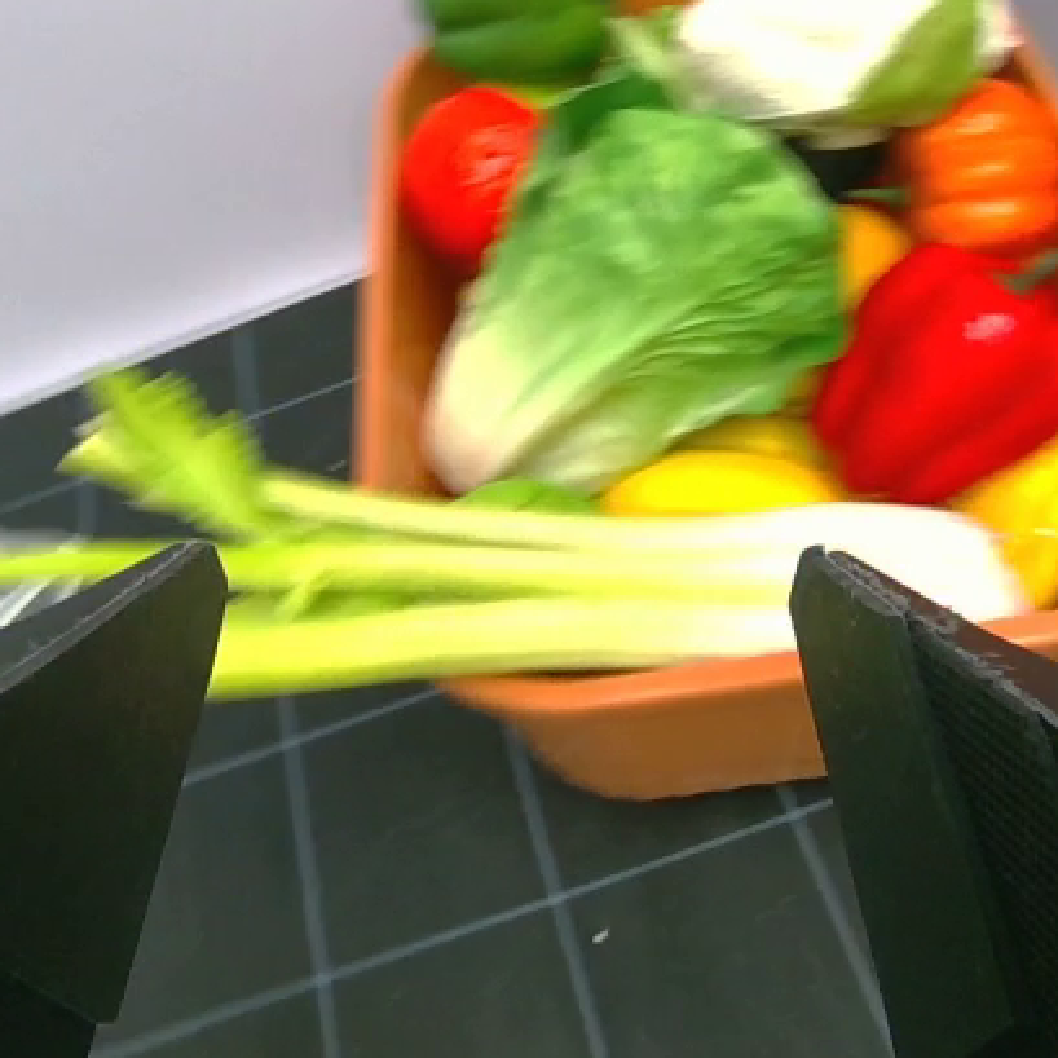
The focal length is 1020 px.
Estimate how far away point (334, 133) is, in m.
0.598
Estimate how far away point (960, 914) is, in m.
0.095
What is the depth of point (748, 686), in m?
0.276
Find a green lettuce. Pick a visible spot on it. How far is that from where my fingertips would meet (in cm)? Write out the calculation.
Where the fingertips would meet: at (502, 581), depth ≈ 14.9 cm
Green lettuce: at (653, 303), depth ≈ 34.0 cm
Ahead = object depth - fingertip depth = 34.0 - 14.9 = 19.1 cm
Right of the fingertips ≈ 4.7 cm
Down from the fingertips ≈ -7.0 cm
Straight-line distance = √(ahead² + right² + down²) = √(19.1² + 4.7² + (-7.0)²) = 20.9 cm
